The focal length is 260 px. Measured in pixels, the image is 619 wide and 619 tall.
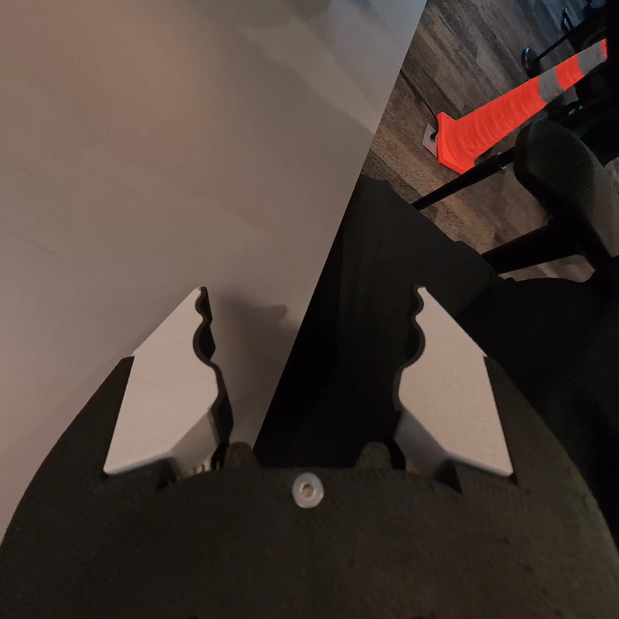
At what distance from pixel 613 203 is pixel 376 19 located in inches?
12.52

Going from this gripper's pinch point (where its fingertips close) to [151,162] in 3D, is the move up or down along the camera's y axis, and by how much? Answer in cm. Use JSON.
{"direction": "up", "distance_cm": 7.7}

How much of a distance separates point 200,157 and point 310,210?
0.087m

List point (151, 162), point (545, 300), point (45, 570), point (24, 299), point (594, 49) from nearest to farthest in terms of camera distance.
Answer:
point (45, 570)
point (24, 299)
point (151, 162)
point (545, 300)
point (594, 49)

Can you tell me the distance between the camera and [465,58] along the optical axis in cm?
167.9

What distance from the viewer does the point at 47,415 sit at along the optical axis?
13.0 cm

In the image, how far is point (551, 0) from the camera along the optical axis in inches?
100.14

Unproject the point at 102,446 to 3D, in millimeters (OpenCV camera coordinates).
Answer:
(-48, 32, 60)

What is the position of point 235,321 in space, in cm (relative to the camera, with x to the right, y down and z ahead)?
(-5.0, 0.8, 17.7)

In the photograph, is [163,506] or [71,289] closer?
[163,506]

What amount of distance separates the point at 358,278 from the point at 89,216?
195 millimetres

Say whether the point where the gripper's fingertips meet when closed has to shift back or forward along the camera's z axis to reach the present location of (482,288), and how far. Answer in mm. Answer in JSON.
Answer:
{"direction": "forward", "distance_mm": 150}

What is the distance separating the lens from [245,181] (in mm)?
191

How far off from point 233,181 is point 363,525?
202 mm

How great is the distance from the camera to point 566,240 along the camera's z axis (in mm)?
307

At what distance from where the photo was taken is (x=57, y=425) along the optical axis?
13.1 cm

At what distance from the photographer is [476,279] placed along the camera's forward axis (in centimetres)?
30.5

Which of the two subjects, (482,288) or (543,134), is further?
(482,288)

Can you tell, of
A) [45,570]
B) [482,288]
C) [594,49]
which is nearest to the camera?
[45,570]

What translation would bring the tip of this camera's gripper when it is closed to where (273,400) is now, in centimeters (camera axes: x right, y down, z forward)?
(-2.6, 8.2, 3.7)

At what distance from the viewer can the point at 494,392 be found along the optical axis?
73mm

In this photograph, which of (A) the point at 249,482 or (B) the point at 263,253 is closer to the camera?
(A) the point at 249,482

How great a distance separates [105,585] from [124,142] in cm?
20.3

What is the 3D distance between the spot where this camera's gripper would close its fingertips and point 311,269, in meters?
0.059

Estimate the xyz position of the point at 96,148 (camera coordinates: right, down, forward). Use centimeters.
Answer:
(-12.4, -9.4, 15.1)

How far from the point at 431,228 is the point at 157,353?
31.9 centimetres

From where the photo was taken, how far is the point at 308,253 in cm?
20.8
